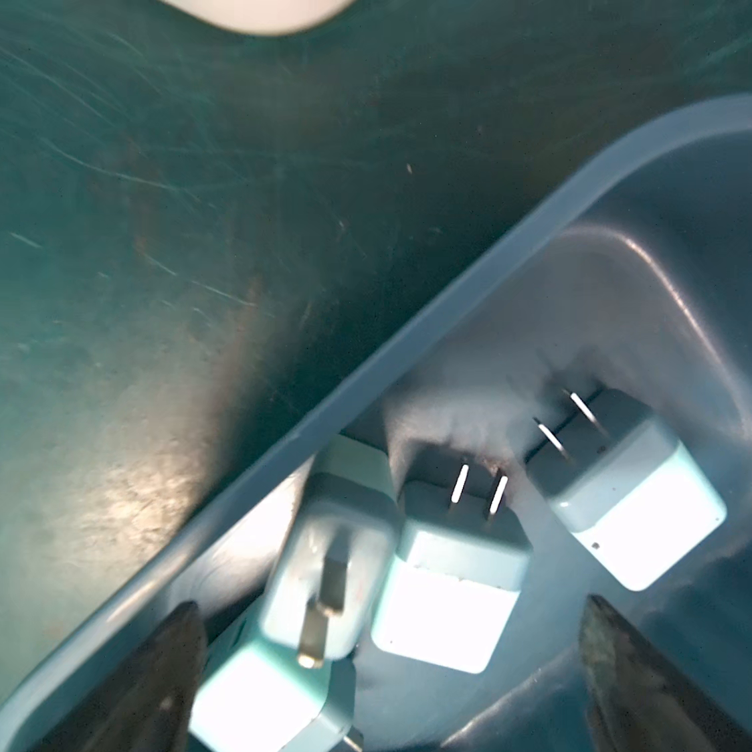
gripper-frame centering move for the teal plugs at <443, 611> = right 0.6 inches, down 1.5 inches
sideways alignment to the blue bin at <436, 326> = right 0.2 inches
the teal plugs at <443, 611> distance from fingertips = 2.2 inches
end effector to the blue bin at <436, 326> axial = 0.8 inches
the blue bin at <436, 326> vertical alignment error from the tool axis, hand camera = up 2.3 inches
